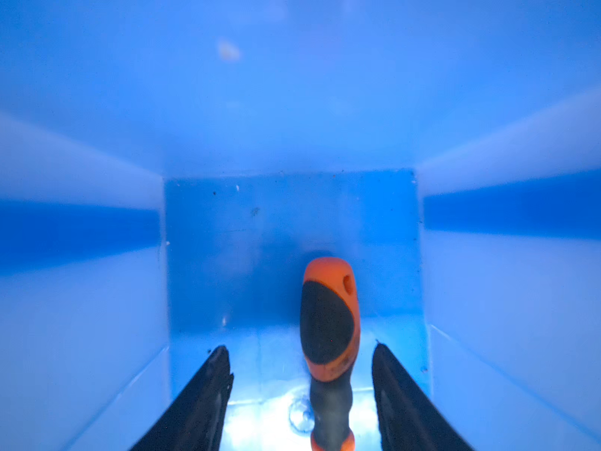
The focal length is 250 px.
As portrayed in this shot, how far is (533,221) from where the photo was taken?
0.236 ft

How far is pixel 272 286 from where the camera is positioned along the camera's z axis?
123mm

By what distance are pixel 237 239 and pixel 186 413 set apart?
0.221ft

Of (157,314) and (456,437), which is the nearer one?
(456,437)

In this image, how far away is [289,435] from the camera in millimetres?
125

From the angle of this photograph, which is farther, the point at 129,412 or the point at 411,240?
the point at 411,240

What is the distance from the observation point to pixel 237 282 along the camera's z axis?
0.12 m

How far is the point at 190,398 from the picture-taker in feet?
0.23

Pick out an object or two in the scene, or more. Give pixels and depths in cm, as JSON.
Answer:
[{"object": "screwdriver", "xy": [327, 320], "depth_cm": 10.1}]

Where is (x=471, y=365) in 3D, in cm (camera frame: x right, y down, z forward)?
(6.8, 5.2, 10.2)

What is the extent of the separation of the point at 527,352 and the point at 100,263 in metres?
0.14

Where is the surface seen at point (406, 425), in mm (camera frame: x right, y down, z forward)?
(29, 51, 70)

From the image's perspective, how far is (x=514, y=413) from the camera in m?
0.09

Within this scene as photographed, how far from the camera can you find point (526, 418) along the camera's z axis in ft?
0.27

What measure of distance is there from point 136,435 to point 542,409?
138 mm

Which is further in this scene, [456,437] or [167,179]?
[167,179]

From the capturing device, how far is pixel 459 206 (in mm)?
100

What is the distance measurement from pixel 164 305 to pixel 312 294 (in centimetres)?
6.9
